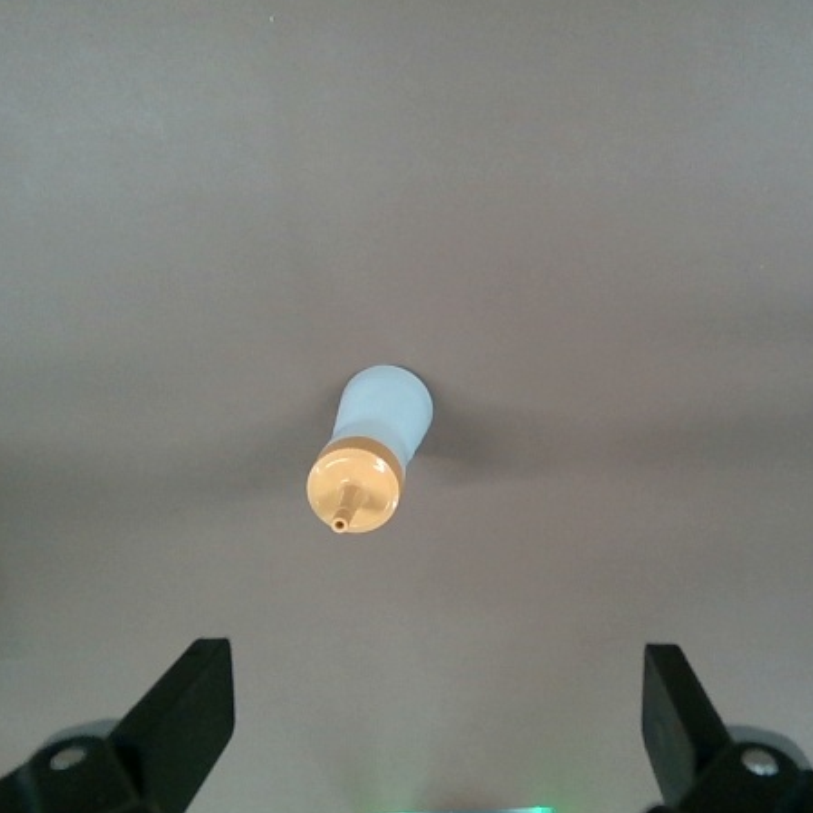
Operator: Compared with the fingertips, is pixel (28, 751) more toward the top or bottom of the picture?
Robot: Bottom.
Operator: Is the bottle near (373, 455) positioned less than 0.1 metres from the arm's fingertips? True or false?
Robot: False.
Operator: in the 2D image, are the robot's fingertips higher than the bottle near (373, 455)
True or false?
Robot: False.
